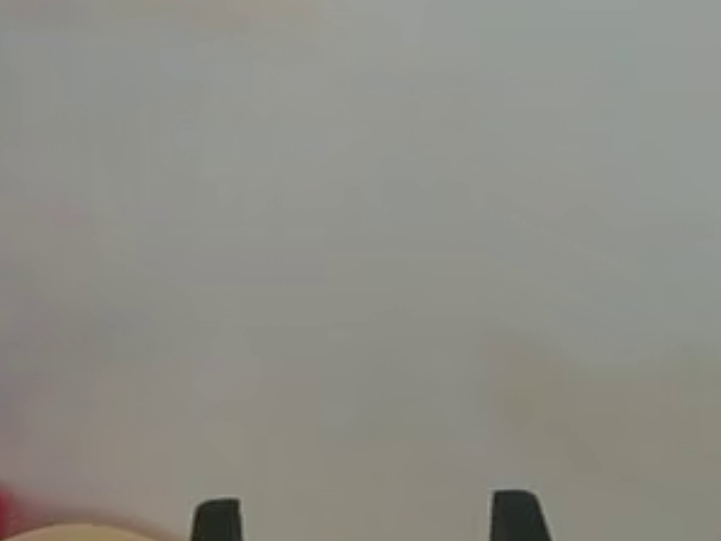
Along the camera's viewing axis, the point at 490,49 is 245 millimeters out.
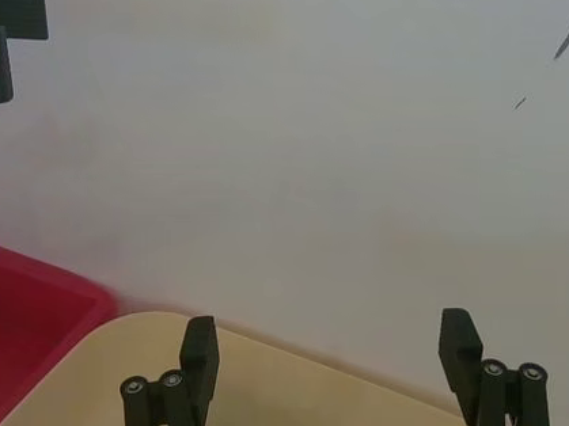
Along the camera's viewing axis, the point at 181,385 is 146 millimeters out.
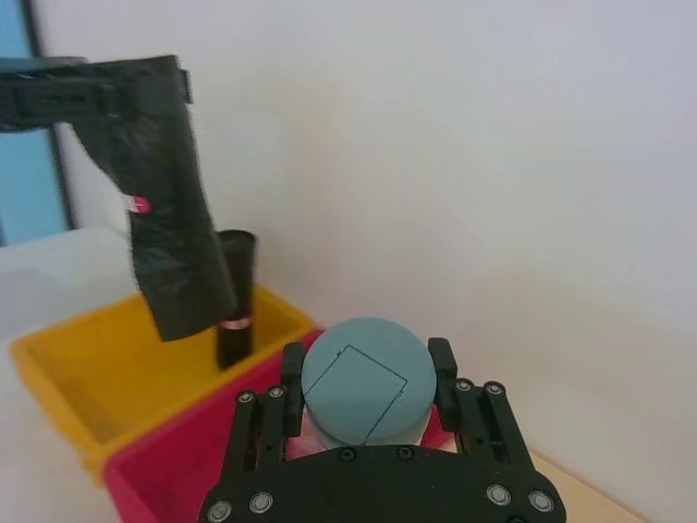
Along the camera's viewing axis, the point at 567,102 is 267 millimeters out.
